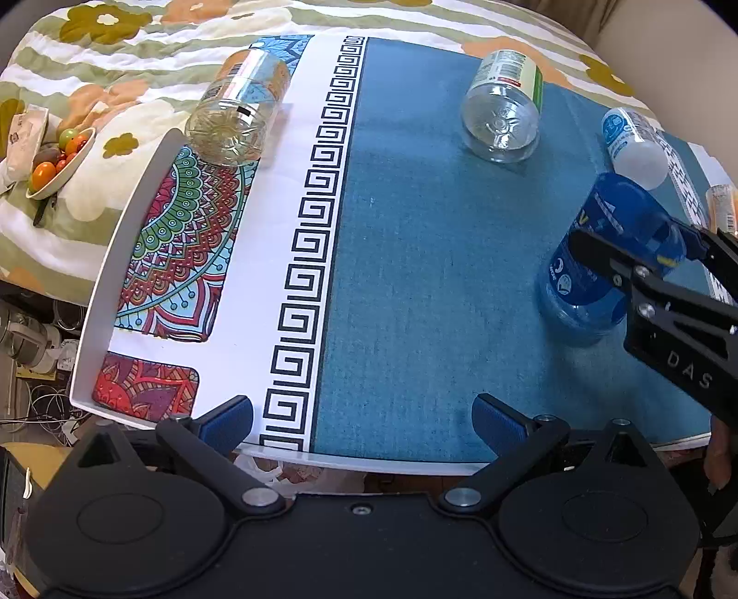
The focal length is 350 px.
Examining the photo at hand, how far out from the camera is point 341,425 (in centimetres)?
17.6

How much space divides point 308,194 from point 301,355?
0.111 metres

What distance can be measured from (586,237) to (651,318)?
58 millimetres

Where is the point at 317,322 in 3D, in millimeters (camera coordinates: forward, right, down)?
(196, -26, 1)

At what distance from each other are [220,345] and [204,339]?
0.036ft

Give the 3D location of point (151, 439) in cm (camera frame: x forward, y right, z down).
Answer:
(8.3, -6.2, 3.5)

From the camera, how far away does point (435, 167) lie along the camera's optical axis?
0.236 meters

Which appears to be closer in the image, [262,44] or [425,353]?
[425,353]

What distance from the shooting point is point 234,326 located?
190mm

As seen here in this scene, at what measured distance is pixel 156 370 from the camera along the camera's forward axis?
170 millimetres

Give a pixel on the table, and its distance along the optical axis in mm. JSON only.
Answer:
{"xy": [415, 277], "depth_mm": 208}

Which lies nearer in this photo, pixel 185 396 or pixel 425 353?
pixel 185 396

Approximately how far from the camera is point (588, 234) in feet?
0.439

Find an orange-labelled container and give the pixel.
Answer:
[722, 208]

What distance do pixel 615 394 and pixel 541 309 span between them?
0.086 metres

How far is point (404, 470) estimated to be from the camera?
0.527 feet

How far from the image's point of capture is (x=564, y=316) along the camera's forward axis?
18.6 centimetres

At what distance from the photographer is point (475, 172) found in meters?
0.238

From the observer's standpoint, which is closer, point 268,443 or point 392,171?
point 268,443
